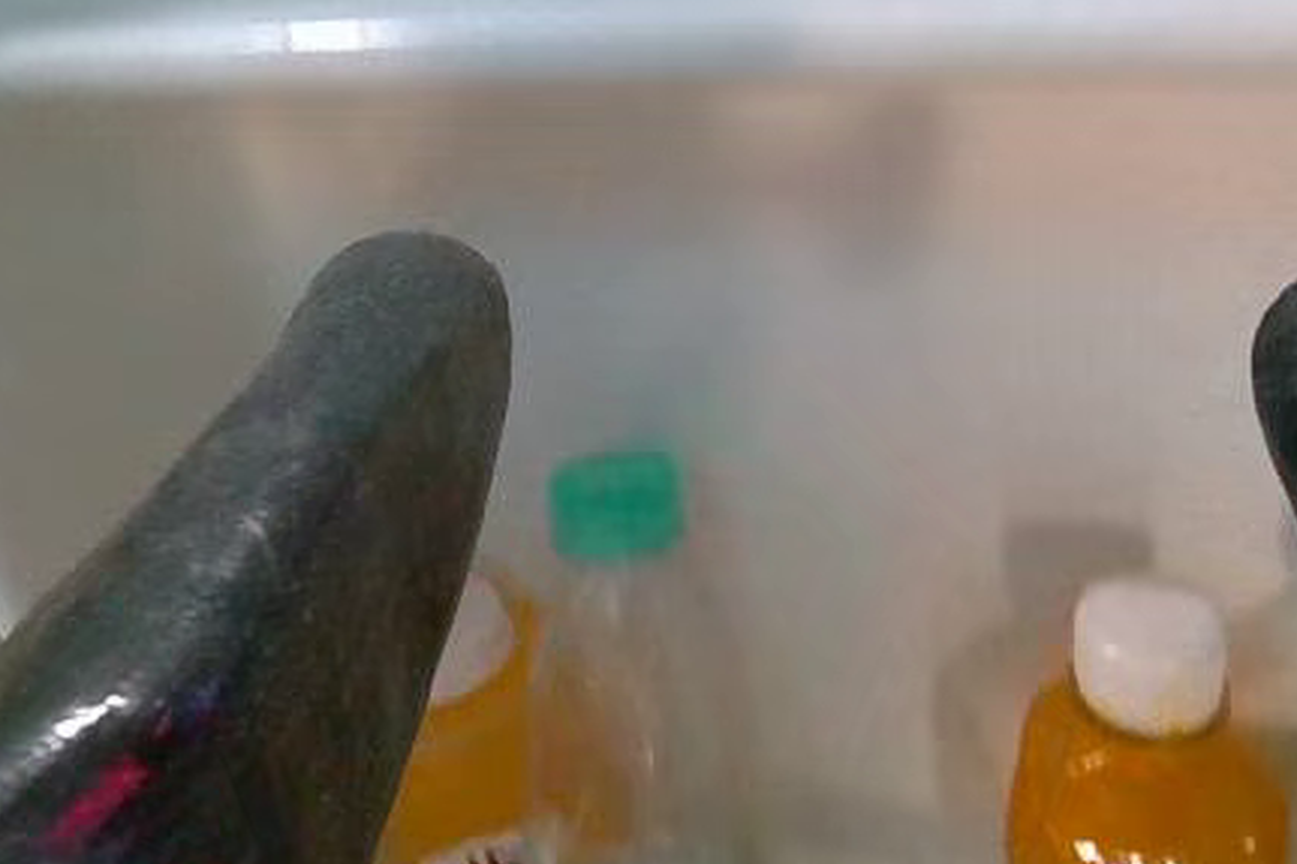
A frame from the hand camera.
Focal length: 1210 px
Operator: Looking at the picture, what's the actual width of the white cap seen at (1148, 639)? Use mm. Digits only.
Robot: 27
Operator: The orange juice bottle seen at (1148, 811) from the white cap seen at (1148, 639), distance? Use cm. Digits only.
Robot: 3.2
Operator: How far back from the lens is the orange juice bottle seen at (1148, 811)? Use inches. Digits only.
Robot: 8.7
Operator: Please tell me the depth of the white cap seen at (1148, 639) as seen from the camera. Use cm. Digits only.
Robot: 22.0
